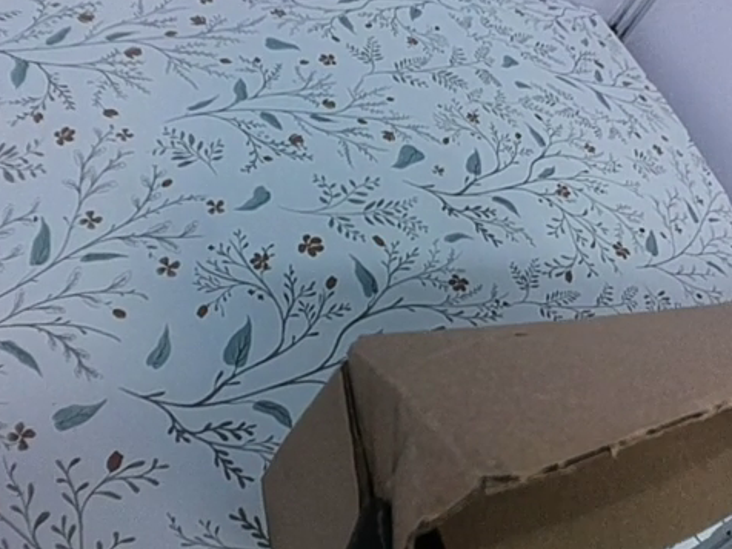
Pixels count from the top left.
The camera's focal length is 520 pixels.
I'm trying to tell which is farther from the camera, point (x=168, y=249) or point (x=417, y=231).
point (x=417, y=231)
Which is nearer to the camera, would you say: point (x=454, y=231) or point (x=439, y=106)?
point (x=454, y=231)
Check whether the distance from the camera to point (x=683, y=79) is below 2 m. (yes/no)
yes
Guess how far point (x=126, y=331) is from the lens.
~0.277 m
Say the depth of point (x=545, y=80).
~0.535 m
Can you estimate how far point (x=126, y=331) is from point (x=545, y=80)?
~0.491 m
